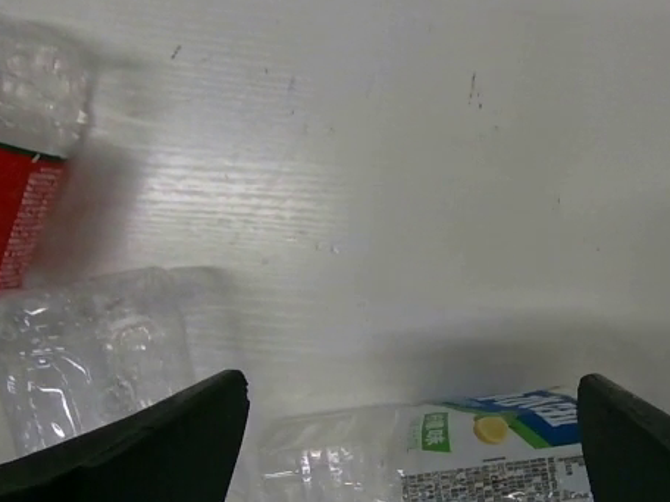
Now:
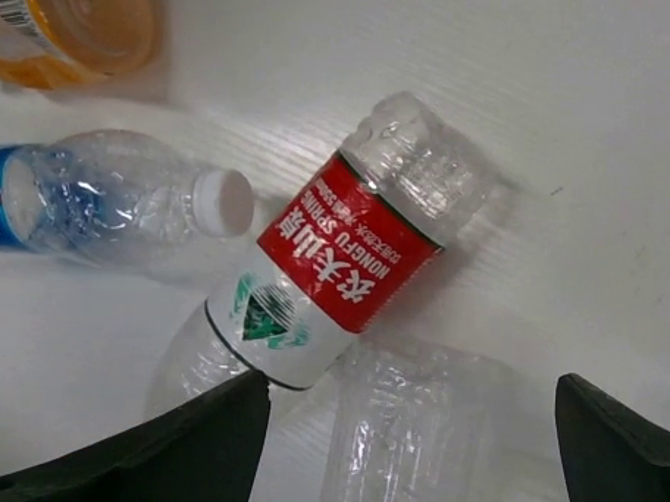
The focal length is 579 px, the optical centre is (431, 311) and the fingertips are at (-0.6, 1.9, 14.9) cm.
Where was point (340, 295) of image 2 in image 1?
out of view
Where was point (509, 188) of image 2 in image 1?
[124, 68]
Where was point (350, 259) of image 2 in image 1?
out of view
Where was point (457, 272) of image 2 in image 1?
[113, 185]
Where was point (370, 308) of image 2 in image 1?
out of view
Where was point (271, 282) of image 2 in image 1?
out of view
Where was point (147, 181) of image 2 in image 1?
out of view
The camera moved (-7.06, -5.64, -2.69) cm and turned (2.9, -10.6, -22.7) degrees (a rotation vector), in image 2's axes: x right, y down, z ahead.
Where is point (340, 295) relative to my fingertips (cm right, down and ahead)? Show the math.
Match in image 1: out of view, so can't triangulate
Estimated depth ~ 23.5 cm
Right of the camera = (x - centre x) * depth / focal length = (340 - 431) * 23.5 / 579 = -3.7 cm
Down from the camera = (y - centre y) * depth / focal length = (295 - 311) * 23.5 / 579 = -0.6 cm
Offset = (right, down, depth) - fingertips = (-3.7, -0.6, 23.5) - (-0.6, 1.9, 14.9) = (-3.1, -2.5, 8.6) cm
Would the fingertips close on that exact spot? no
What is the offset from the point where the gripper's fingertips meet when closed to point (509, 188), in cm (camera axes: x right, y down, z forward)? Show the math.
Match in image 1: (124, 68)
Lens distortion: small
Corrected for the turn = (124, 68) rotated by (-2.9, 10.6, 22.7) degrees = (352, 43)
Disparity in x = 352 - 509 = -157 px
Pixels from centre = 352 - 431 = -79 px
Depth = (focal length * move right - pixels from centre * move ahead) / disparity = (579 * (-7.06) - (-79) * (-2.69)) / (-157) = (-4087.74 - 212.51) / (-157) = -4300.25 / (-157) = 27.4 cm
Right of the camera = (x - centre x) * depth / focal length = (509 - 431) * 27.4 / 579 = 3.7 cm
Down from the camera = (y - centre y) * depth / focal length = (188 - 311) * 27.4 / 579 = -5.8 cm
Offset = (right, down, depth) - fingertips = (3.7, -5.8, 27.4) - (-0.6, 1.9, 14.9) = (4.3, -7.7, 12.5) cm
Would the fingertips close on that exact spot? no
